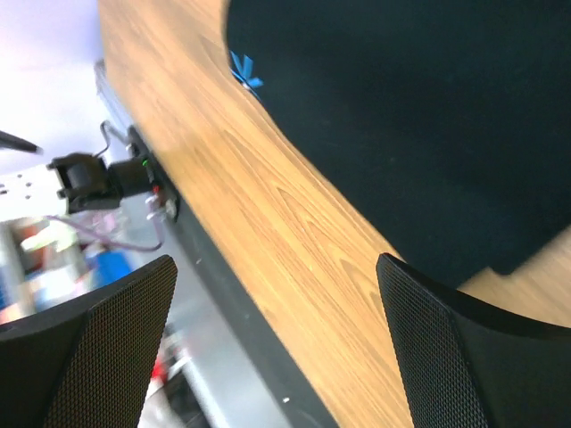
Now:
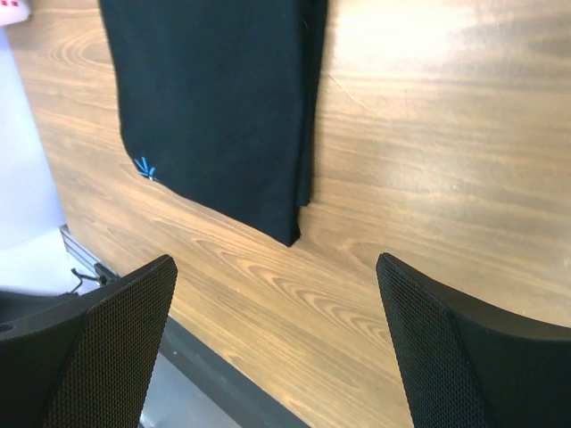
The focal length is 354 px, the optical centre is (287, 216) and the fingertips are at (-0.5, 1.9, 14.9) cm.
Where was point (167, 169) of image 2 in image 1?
[281, 98]
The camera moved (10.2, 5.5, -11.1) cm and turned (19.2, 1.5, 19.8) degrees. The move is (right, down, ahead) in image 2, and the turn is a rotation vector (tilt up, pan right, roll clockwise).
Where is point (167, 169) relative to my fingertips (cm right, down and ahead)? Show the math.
Match in image 1: (281, 98)
Lens distortion: small
Without the rotation = (281, 98) rotated by (-19.2, -1.5, -19.8) degrees = (254, 228)
Disparity in x = 254 - 167 = 87 px
Pixels from centre = 254 - 287 = -33 px
Depth = (focal length · move right - pixels from centre · move ahead) / disparity = (354 · 10.2 - (-33) · (-11.1)) / 87 = (3610.8 - 366.3) / 87 = 3244.5 / 87 = 37.3 cm
Right of the camera = (x - centre x) · depth / focal length = (167 - 287) · 37.3 / 354 = -12.6 cm
Down from the camera = (y - centre y) · depth / focal length = (169 - 216) · 37.3 / 354 = -5.0 cm
From the fingertips = (right, down, depth) - fingertips = (-12.6, -5.0, 37.3) - (-0.5, 1.9, 14.9) = (-12.1, -6.9, 22.4) cm
Between the fingers? no
